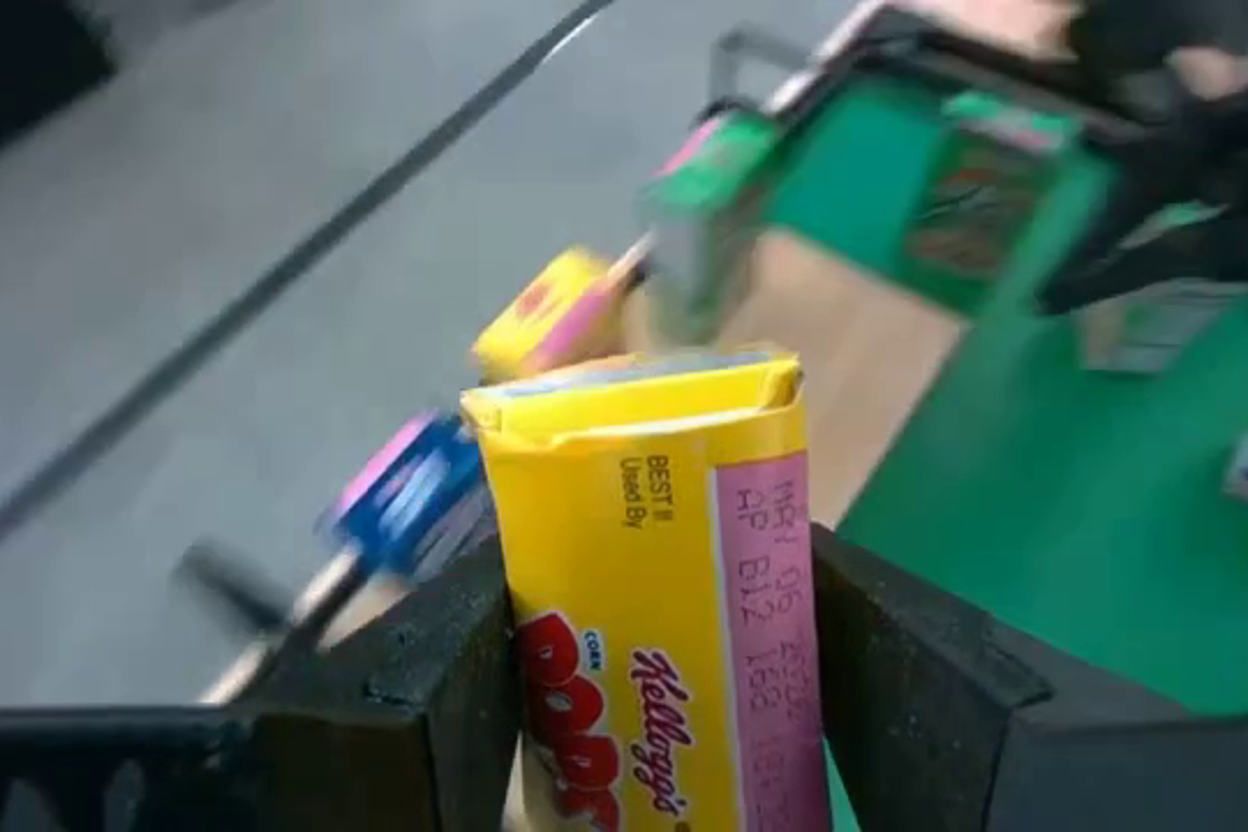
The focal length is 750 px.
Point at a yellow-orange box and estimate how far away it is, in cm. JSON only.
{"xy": [648, 578], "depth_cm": 7.9}
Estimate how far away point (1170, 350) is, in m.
0.472
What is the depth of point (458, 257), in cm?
167.9
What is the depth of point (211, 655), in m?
1.289
